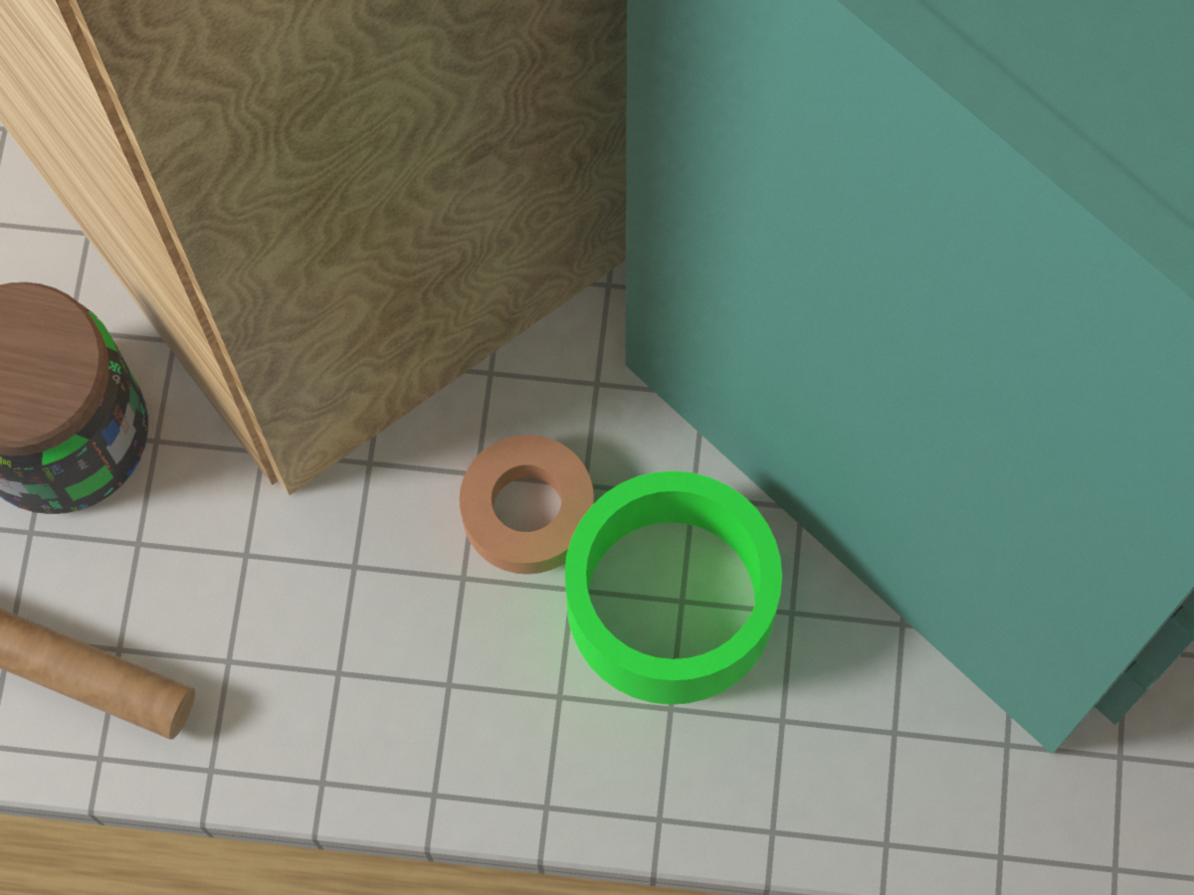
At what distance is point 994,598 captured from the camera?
985 mm

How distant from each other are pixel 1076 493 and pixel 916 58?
0.674ft

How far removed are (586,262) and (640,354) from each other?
0.053m

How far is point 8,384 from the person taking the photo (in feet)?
3.429

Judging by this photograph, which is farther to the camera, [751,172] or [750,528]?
[750,528]

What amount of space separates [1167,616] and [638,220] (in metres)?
0.265

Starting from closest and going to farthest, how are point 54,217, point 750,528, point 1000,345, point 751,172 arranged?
point 1000,345 → point 751,172 → point 750,528 → point 54,217

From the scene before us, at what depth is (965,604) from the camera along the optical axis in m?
1.020

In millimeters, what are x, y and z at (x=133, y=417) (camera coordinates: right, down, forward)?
(-209, -14, 1100)

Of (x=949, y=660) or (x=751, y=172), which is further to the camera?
(x=949, y=660)

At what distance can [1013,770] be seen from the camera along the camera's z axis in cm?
108.3

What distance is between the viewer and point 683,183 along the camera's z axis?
2.967ft

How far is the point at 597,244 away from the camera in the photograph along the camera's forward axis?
1.120 m

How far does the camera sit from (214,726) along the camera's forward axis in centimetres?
109.3

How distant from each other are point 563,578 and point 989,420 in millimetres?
315

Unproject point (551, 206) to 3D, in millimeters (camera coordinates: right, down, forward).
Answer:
(-19, -103, 1045)

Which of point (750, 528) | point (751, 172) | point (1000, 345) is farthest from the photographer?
point (750, 528)

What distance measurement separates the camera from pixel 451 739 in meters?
1.090

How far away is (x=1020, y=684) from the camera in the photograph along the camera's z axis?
1.044 m

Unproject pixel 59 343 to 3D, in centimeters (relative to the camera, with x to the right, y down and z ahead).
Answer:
(-23.1, -4.5, 105.1)

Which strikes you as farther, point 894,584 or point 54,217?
point 54,217

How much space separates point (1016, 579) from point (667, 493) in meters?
0.188

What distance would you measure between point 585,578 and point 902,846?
18.3 cm
